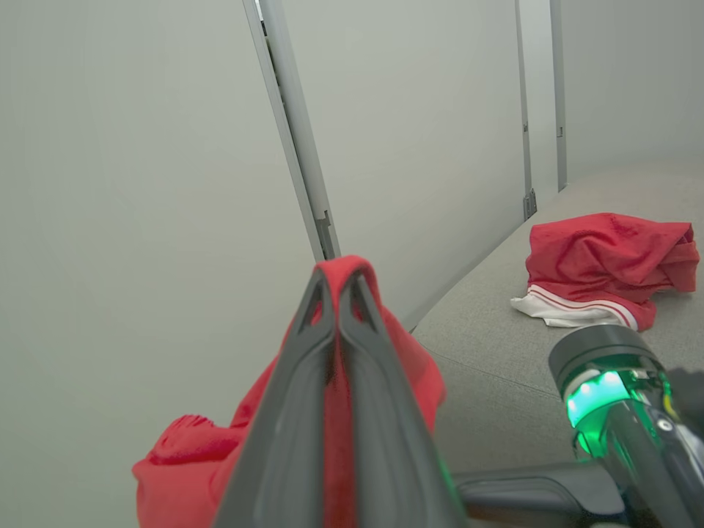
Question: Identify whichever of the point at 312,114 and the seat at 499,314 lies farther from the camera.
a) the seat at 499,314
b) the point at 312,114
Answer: b

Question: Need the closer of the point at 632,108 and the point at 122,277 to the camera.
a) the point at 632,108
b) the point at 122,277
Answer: b

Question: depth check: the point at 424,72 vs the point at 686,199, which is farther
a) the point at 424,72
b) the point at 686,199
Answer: a

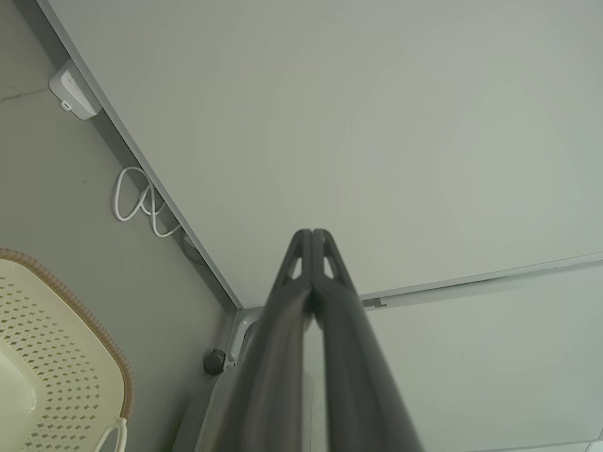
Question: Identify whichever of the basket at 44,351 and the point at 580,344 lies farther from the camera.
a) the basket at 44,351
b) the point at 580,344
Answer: b

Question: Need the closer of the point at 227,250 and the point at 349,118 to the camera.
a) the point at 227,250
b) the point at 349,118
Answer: b

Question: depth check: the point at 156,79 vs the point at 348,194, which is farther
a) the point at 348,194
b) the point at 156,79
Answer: a

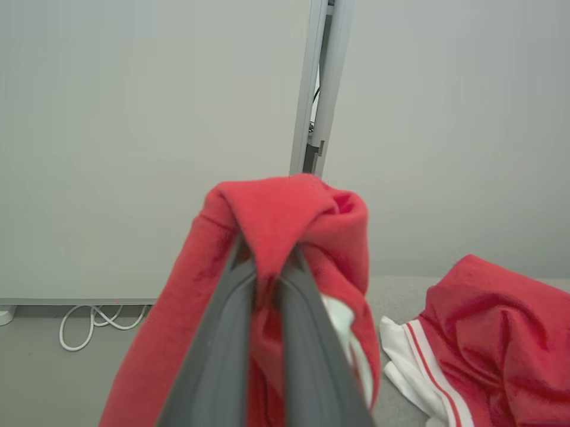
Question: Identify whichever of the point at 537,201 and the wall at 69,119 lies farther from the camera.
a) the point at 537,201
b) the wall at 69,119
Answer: a

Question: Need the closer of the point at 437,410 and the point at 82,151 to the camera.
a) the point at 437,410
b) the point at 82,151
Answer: a

